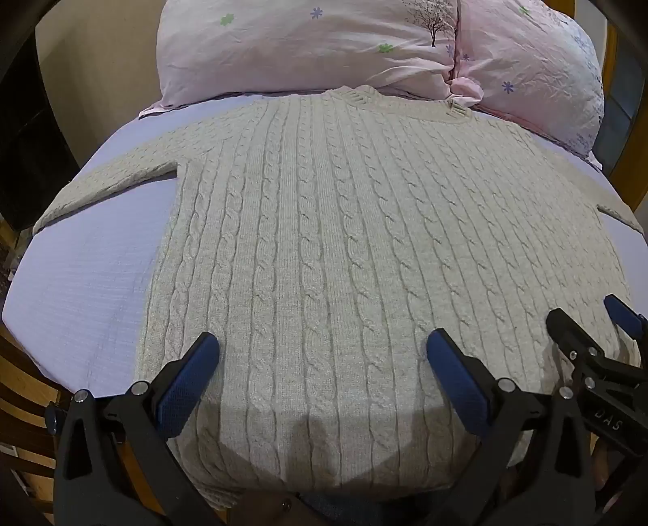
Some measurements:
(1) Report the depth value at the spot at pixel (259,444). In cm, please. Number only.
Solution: 8.6
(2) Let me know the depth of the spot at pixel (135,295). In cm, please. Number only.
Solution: 13.7
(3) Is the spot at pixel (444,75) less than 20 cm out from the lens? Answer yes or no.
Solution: no
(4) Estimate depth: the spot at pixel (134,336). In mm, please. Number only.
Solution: 120
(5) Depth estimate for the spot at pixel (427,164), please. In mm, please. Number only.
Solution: 192
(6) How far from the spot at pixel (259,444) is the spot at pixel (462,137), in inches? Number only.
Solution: 12.9
